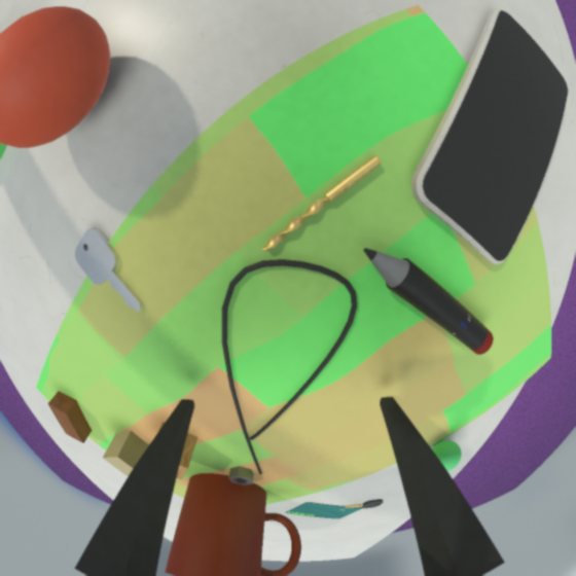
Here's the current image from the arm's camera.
What's the distance between the gripper's fingertips and the mug? Round it.
About 14 centimetres.
In the gripper frame, what's the up/down move from the current aim to the block at pixel 124,451? Round it.
Down by 7 centimetres.
how far left-right is the nut relative to the hand
Round it.
Left by 4 centimetres.
In the gripper frame, how far must I translate up or down so I'm aligned with the key at pixel 103,264? Round it.
Up by 8 centimetres.
how far is the ball at pixel 448,454 off the gripper line vertically in the hand cam
Round it.
Down by 7 centimetres.
Relative to where the hand is now, is the drill bit left or right?
Right.
